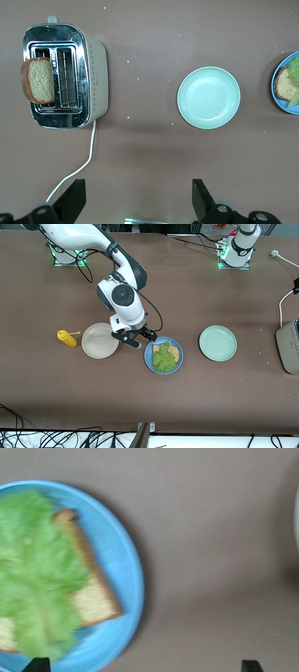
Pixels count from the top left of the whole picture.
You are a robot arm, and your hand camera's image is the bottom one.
Q1. The lettuce at 22,565: more than 20 centimeters from the lens or not?
A1. yes

Q2. How far is the point at 66,530 from me, looking through this camera in cm? A rough figure will do. Digits only.
A2. 30

Q3. How far away does the bread at 96,599 sit from the point where this was shot in cm? A rough figure will do. Digits only.
A3. 31

Q4. At what distance from the camera does the point at 30,490 appear in cm? A rough figure will do. Digits only.
A4. 30

